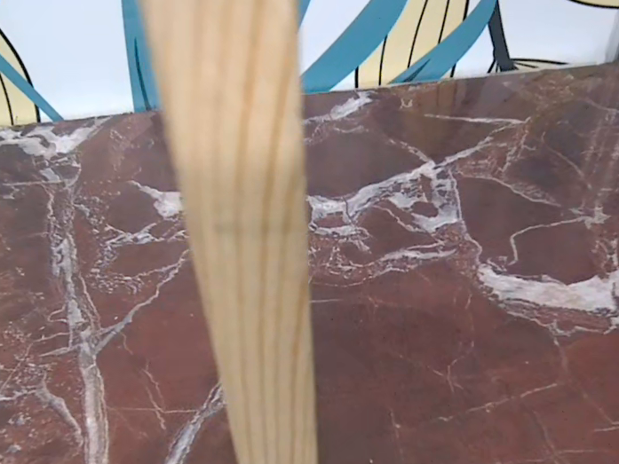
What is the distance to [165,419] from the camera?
228 millimetres

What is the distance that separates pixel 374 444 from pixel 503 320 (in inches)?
3.32

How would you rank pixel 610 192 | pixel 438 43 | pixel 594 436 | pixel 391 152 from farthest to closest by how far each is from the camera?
pixel 438 43 > pixel 391 152 > pixel 610 192 > pixel 594 436

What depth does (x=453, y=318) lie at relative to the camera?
0.858 feet

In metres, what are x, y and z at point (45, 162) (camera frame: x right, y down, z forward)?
(-0.155, -0.035, 0.366)

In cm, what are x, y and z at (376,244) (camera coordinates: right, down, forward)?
(3.4, 0.7, 30.1)

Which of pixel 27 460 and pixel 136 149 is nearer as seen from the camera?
pixel 27 460

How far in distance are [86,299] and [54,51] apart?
204 mm

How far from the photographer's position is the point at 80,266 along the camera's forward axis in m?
0.298

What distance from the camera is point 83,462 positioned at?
0.215 m

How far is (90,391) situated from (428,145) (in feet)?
0.751

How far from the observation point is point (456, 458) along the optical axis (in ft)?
0.687

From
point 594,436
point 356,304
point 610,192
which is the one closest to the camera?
point 594,436

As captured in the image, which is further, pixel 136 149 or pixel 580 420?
pixel 136 149

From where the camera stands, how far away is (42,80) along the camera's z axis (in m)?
0.427

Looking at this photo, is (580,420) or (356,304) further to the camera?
(356,304)

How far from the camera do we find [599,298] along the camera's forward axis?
26.7 cm

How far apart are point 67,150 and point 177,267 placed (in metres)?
0.129

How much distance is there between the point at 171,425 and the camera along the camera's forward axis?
0.226 metres

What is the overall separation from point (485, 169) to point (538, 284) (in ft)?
0.291

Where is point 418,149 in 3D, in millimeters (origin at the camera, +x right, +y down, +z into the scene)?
(64, -43, 362)

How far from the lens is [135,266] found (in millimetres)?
296

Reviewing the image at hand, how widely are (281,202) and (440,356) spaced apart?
0.200m
